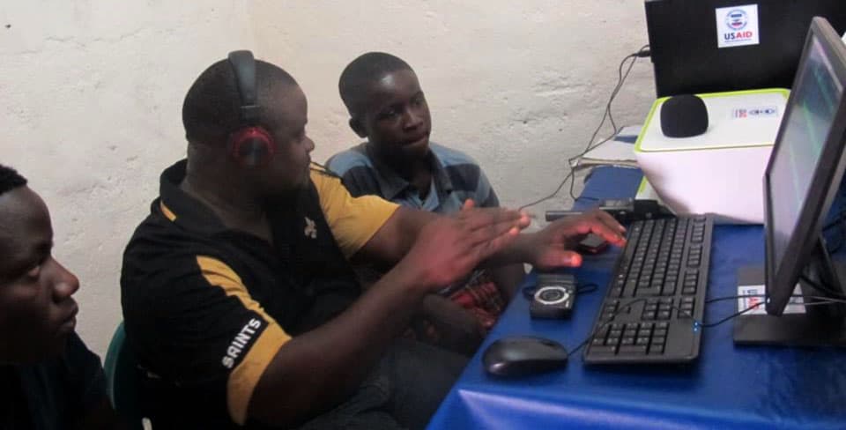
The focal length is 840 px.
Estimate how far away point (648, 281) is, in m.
1.049
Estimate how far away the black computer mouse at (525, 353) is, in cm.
94.5
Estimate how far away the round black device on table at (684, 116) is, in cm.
137.0
